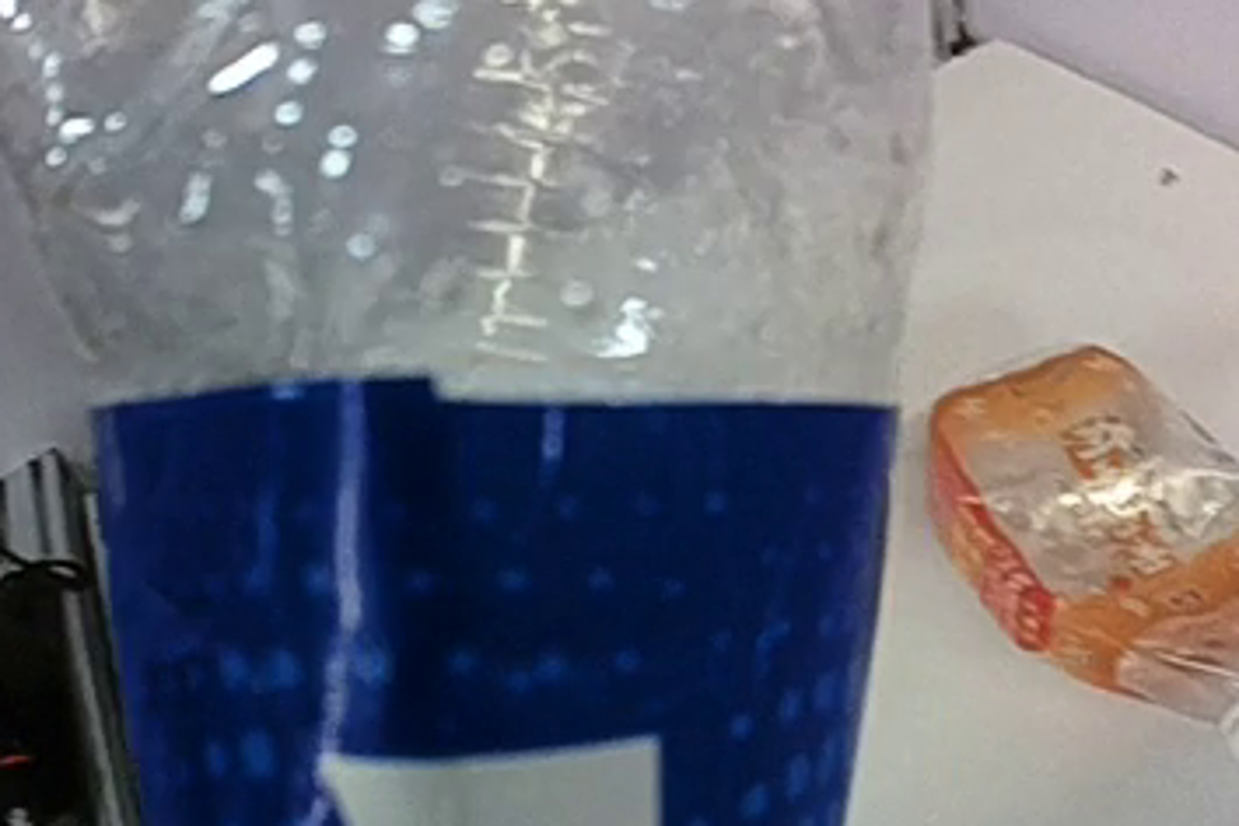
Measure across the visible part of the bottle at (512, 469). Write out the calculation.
True size ≈ 3.8 cm
Opposite edges: (103, 469), (887, 469)
Apparent size = 887 - 103 = 784 px
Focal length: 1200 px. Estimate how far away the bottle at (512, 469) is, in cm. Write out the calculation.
Distance from the camera = focal length · true size / apparent size = 1200 · 3.8 / 784 = 5.8 cm
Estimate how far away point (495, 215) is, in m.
0.052
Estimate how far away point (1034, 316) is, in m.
0.577
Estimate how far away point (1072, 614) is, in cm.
39.3
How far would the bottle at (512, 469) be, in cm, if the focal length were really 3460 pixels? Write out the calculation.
Distance from the camera = focal length · true size / apparent size = 3460 · 3.8 / 784 = 16.8 cm
